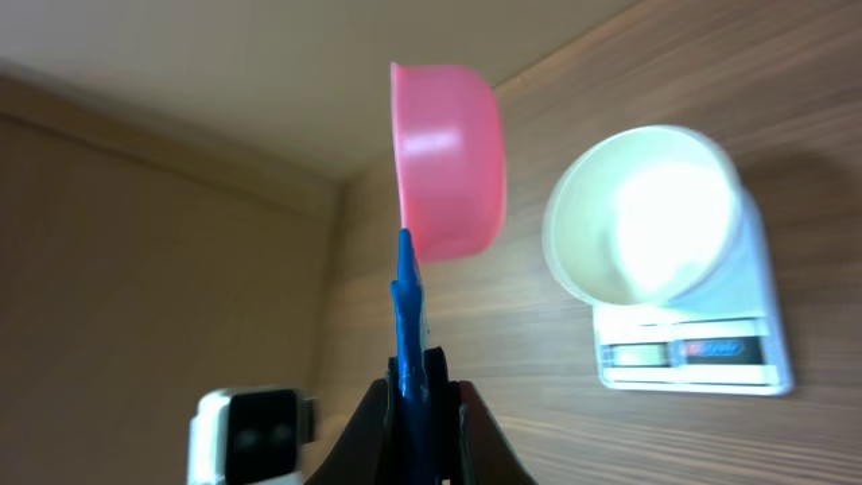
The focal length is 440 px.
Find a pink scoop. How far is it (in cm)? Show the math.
Location: (447, 132)
Edges: (442, 66), (457, 256)
Size in the image = √((457 - 442)² + (256 - 66)²) = 191 px
True size ≈ 6.0 cm
Distance from the camera = focal length · true size / size in the image = 440 · 6.0 / 191 = 13.8 cm
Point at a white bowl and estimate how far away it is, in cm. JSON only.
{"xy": [641, 214], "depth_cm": 44.6}
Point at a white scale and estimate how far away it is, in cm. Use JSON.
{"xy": [698, 344], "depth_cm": 39.1}
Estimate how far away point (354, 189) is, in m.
1.053
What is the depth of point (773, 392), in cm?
34.6
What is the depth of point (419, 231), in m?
0.131
